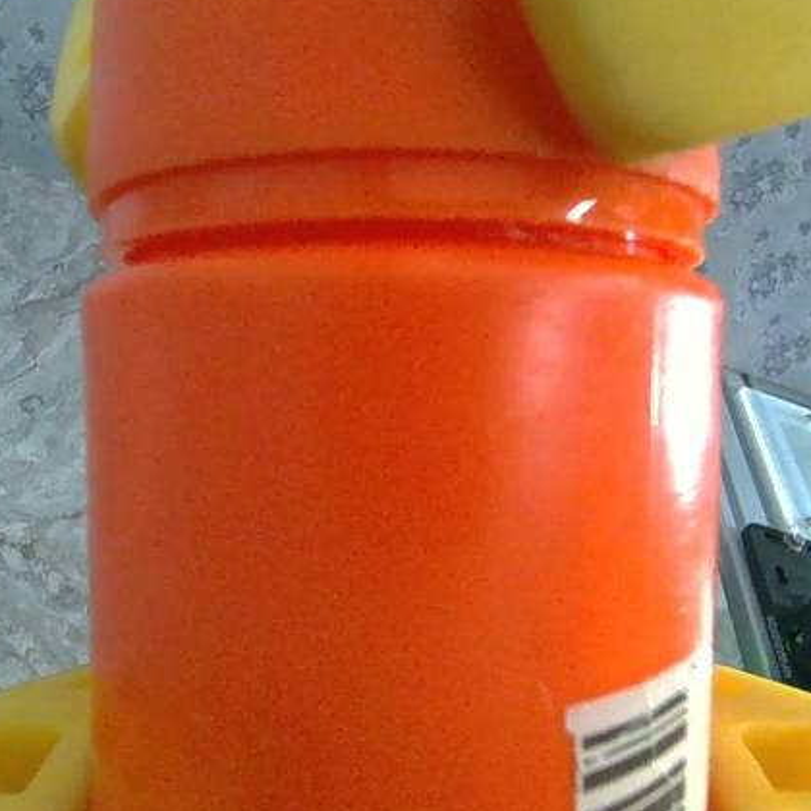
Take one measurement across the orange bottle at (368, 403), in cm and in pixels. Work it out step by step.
Real size ≈ 4.7 cm
Opposite edges: (89, 403), (715, 403)
Size in pixels = 715 - 89 = 626 px
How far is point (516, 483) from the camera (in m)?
0.047
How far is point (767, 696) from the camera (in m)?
0.072
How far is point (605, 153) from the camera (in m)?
0.048
